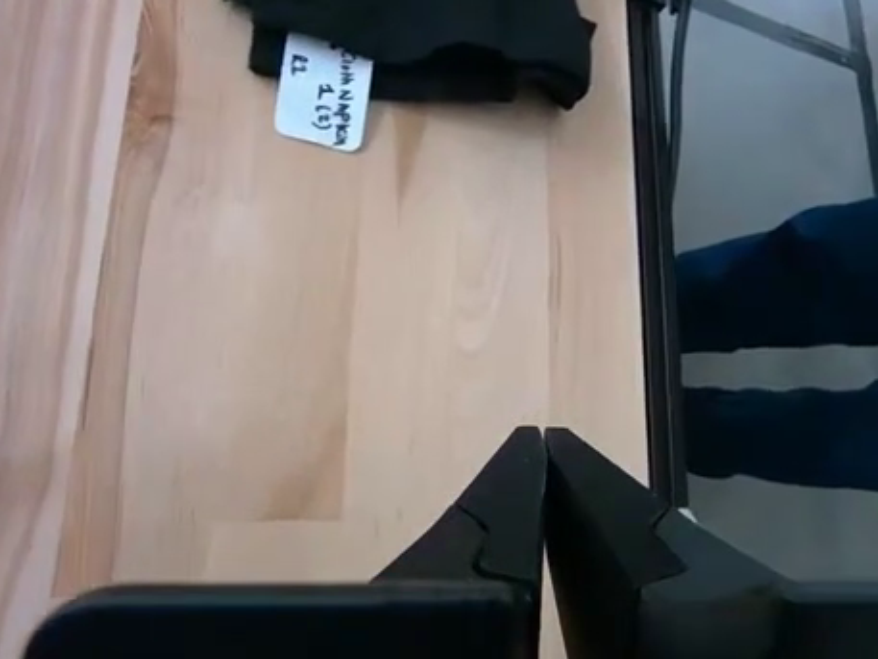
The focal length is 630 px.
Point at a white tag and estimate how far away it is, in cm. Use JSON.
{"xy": [327, 73], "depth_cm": 25.5}
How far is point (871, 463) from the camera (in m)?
0.710
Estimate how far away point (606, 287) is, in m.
0.298
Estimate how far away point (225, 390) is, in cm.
22.1
